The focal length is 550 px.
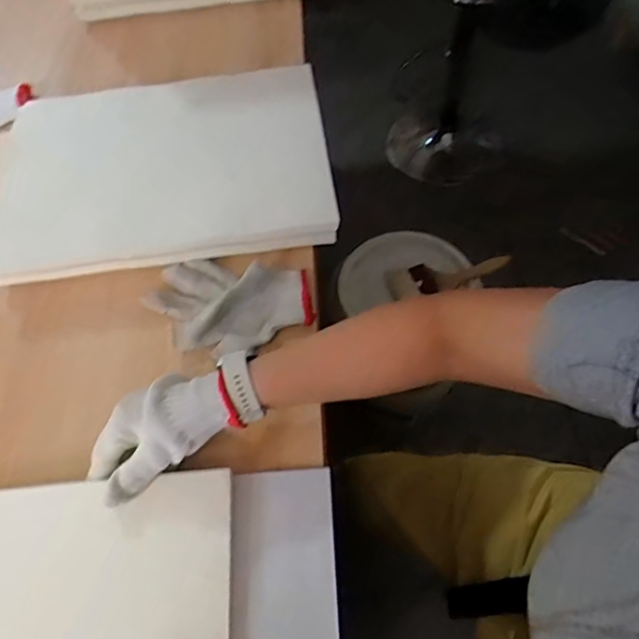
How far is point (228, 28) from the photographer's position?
88.7 cm

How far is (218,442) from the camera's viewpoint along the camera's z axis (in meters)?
0.489

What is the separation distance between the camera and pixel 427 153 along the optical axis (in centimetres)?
169.8

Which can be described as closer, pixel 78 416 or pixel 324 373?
pixel 324 373

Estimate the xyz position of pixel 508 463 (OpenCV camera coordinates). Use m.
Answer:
(0.233, 0.178, 0.677)

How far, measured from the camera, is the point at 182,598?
0.417 m

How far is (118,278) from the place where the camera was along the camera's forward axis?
57.9 cm

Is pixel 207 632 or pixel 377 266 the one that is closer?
pixel 207 632

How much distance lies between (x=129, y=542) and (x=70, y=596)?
52 mm

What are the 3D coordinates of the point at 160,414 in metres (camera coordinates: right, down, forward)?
(-0.125, 0.074, 0.431)

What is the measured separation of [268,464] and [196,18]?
0.734 meters

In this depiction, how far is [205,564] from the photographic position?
1.411ft

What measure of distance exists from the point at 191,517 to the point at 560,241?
147.0 cm

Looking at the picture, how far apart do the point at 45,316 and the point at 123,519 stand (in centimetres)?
24.9

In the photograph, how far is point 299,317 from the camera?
0.551m

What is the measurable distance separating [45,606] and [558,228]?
1602 mm

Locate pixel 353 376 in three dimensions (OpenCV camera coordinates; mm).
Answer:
(28, 48, 458)

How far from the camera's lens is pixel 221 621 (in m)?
0.415

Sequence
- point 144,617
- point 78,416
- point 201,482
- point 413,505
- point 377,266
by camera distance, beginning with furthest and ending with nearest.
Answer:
1. point 377,266
2. point 413,505
3. point 78,416
4. point 201,482
5. point 144,617

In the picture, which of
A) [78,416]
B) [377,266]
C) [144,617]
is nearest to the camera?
[144,617]

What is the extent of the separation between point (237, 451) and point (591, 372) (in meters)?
0.297

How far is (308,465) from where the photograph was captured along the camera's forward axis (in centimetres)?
48.1

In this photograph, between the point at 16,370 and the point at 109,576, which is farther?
the point at 16,370
